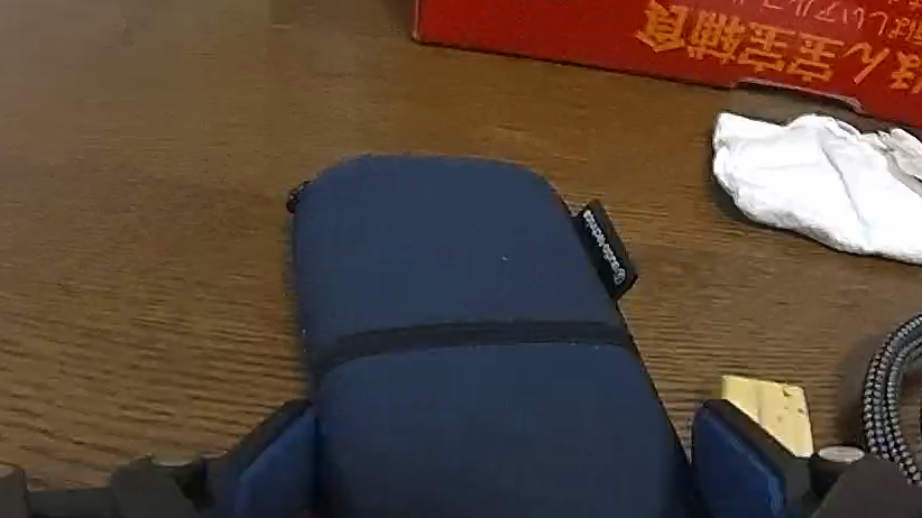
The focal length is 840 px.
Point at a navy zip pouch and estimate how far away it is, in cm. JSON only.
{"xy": [505, 486], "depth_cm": 13.4}
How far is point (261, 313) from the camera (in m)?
0.20
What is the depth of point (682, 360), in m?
0.20
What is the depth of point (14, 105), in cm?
25.4
